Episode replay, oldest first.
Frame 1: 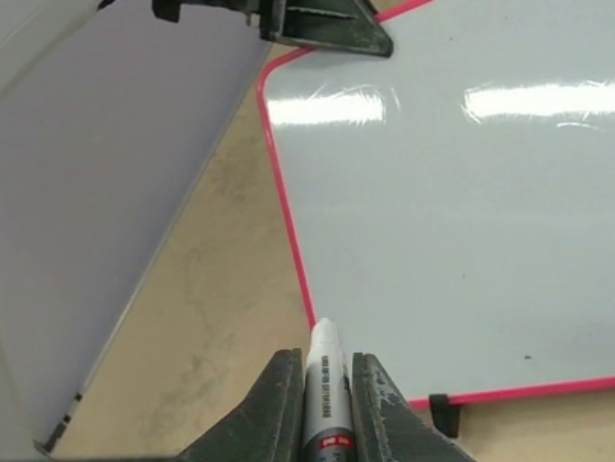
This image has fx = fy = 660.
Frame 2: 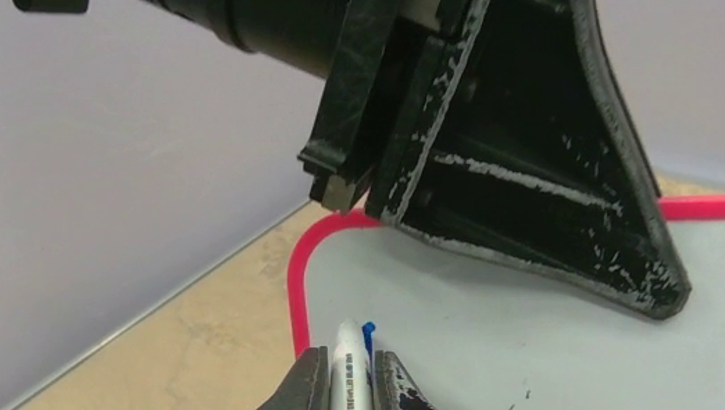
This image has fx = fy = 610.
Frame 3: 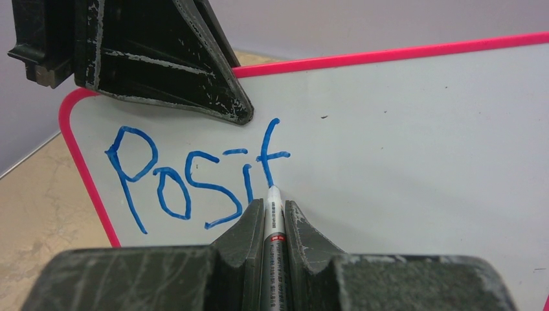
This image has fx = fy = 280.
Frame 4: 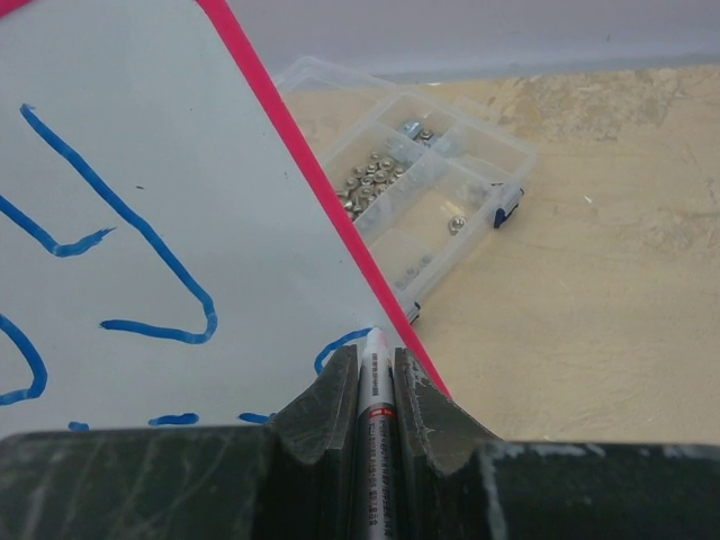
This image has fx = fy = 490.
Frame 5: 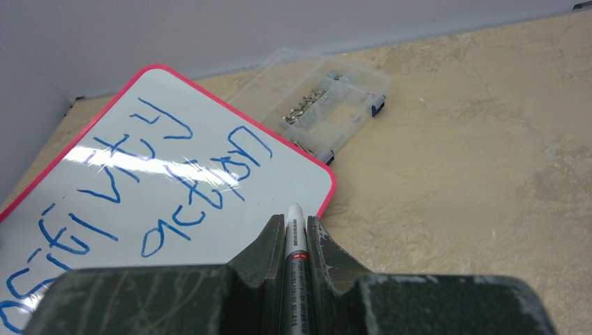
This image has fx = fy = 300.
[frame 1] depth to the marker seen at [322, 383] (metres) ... 0.116
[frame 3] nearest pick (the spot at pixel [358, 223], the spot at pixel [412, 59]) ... spot at pixel [412, 59]
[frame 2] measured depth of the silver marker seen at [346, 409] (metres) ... 0.112
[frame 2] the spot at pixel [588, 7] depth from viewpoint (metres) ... 0.129
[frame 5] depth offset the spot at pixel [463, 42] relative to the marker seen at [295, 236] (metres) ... 0.369
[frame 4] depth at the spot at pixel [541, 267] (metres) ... 0.343
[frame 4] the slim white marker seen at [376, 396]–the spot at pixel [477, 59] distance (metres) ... 0.445
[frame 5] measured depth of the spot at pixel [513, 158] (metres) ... 0.359
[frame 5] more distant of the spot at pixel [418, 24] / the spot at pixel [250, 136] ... spot at pixel [418, 24]
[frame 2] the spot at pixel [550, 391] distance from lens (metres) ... 0.176
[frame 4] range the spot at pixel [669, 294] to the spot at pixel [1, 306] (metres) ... 0.352
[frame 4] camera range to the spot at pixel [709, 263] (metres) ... 0.319
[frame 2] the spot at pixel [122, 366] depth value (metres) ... 0.561
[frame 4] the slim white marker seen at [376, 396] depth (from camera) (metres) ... 0.110
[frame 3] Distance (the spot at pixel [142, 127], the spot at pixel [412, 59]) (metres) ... 0.166
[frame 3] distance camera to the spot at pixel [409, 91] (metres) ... 0.166
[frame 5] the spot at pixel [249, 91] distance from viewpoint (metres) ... 0.578
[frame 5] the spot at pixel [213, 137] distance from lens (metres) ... 0.359
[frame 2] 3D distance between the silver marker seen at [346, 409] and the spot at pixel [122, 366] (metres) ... 0.515
